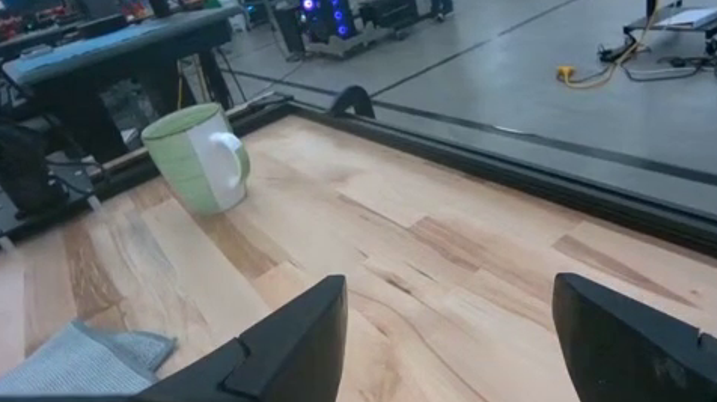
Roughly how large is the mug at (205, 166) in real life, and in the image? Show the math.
Physical size ≈ 11.8 cm
Opposite edges: (174, 113), (229, 206)
Size in pixels = √((229 - 174)² + (206 - 113)²) = 108 px
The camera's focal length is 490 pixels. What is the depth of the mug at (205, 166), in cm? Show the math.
Depth = focal length · physical size / size in pixels = 490 · 11.8 / 108 = 53.5 cm
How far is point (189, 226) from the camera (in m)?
0.541
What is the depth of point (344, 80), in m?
4.147
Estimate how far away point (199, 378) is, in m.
0.062
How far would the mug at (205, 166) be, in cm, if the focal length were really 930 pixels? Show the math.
Depth = focal length · physical size / size in pixels = 930 · 11.8 / 108 = 101.6 cm
